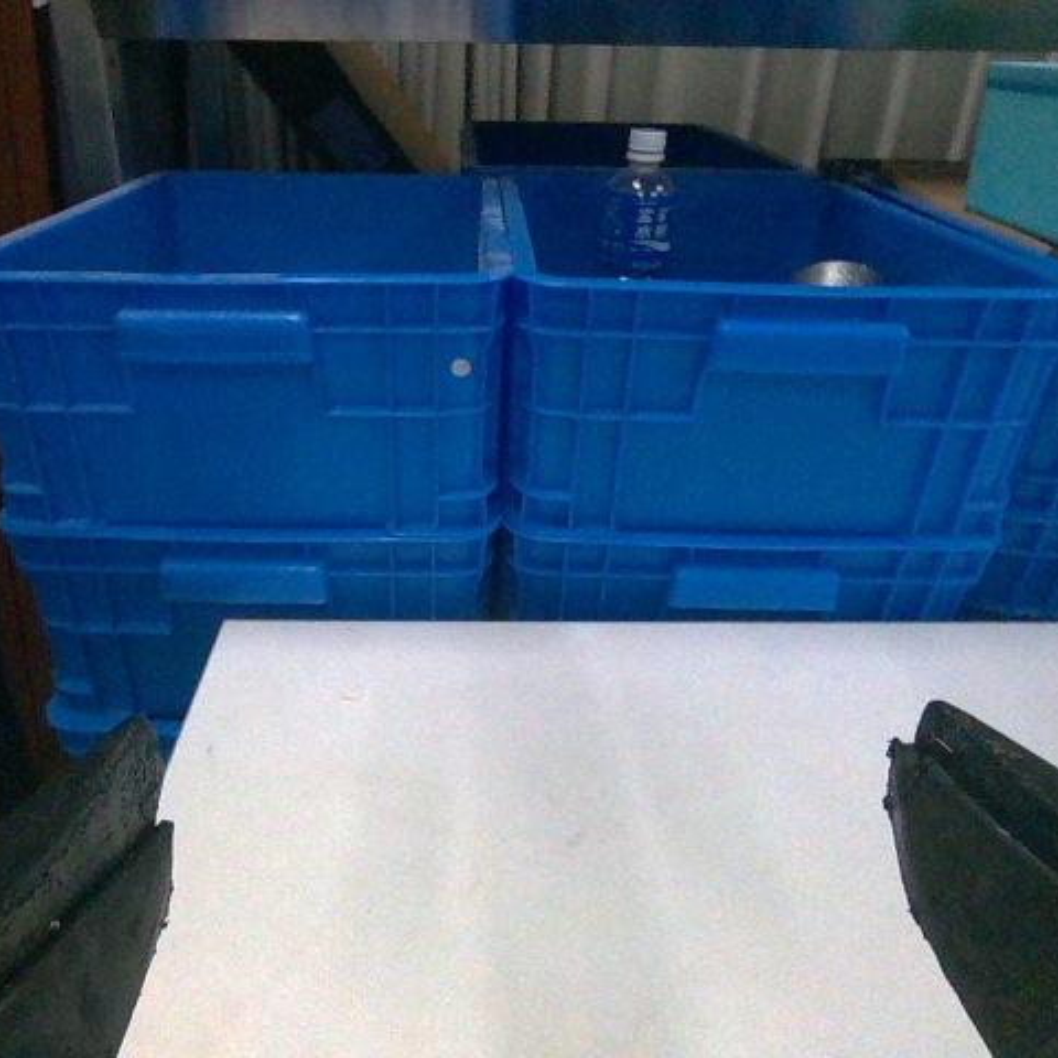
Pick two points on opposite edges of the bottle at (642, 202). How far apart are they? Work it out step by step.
Actual span ≈ 5.8 cm
Edges: (604, 200), (672, 204)
Apparent span = √((672 - 604)² + (204 - 200)²) = 68 px
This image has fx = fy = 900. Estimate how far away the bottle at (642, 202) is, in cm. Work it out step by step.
Distance = focal length × actual span / apparent span = 900 × 5.8 / 68 = 76.8 cm
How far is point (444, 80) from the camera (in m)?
1.797
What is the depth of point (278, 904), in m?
0.380
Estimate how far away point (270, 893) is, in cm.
38.5
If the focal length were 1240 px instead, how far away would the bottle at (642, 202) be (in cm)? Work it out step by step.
Distance = focal length × actual span / apparent span = 1240 × 5.8 / 68 = 105.8 cm
